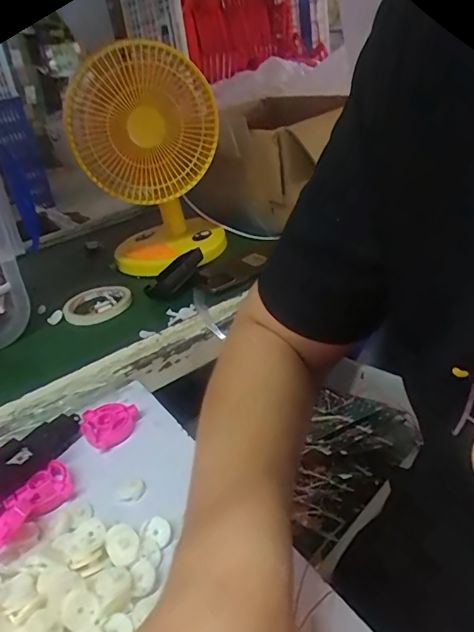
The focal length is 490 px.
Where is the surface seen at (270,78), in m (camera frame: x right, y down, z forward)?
(0.108, -0.761, 1.563)

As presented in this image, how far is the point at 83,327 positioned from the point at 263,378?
0.423m

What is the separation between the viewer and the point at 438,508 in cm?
40.3

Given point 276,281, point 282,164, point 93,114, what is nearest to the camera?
point 276,281

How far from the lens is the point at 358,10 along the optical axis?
1.143 meters

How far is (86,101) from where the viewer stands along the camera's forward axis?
25.83 inches

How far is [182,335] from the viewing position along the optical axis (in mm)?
598

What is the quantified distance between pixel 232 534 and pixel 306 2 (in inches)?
99.11

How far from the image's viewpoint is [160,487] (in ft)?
1.360

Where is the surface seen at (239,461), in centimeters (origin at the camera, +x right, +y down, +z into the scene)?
(0.2, 7.7, 25.9)

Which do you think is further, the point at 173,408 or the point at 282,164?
the point at 282,164

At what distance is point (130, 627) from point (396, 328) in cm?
26.1

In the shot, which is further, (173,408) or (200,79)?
(200,79)

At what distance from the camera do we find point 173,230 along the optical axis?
0.843m

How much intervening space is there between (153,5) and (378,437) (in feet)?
6.071

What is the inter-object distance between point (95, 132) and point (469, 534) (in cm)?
66.0

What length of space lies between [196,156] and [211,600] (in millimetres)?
661

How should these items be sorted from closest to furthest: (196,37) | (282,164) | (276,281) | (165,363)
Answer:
1. (276,281)
2. (165,363)
3. (282,164)
4. (196,37)

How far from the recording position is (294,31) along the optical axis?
7.725 feet

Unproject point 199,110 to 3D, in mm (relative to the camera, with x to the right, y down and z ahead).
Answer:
(-55, -303, 719)

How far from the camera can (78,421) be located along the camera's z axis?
1.623ft

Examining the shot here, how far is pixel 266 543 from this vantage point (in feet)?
0.712

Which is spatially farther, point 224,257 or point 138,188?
point 224,257
